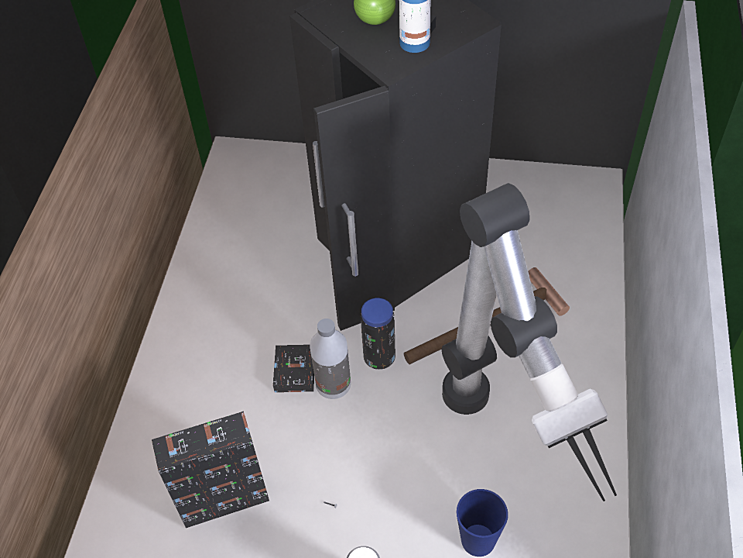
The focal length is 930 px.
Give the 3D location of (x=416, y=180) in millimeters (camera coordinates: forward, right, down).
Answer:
(1591, 76, -169)

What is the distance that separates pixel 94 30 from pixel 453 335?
2.464 meters

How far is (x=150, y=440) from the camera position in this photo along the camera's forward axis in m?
1.668

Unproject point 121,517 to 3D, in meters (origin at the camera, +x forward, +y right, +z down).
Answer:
(1.580, -0.425, 0.405)

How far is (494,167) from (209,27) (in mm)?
679

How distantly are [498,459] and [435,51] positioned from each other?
70.3 centimetres

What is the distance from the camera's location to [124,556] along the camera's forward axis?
1537mm

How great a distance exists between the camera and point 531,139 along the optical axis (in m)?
2.010

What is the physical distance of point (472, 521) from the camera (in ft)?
5.040

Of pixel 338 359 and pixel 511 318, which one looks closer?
pixel 511 318

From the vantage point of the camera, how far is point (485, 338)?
1518 mm

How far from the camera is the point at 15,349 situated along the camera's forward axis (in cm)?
143.4

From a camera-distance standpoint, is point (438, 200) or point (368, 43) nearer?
point (368, 43)

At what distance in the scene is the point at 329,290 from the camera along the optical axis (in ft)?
6.107

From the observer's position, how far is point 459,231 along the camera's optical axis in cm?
180.0

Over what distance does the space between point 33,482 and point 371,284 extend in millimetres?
676

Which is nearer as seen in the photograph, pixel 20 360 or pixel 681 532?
pixel 681 532

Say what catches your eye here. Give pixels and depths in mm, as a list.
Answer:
- cup (481, 521): 1536 mm
